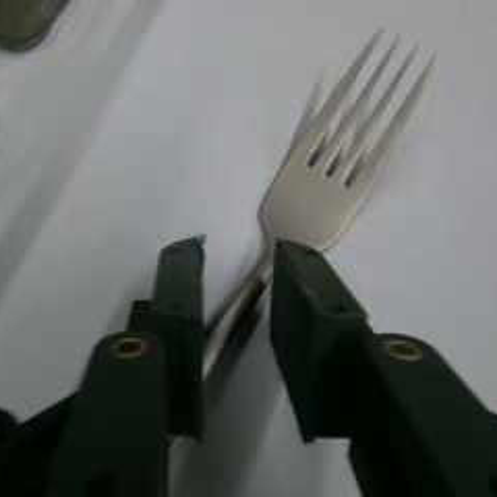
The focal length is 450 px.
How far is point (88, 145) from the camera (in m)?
0.14
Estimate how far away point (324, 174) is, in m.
0.13
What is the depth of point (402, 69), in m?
0.15
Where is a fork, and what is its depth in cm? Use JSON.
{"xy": [322, 183], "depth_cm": 12.9}
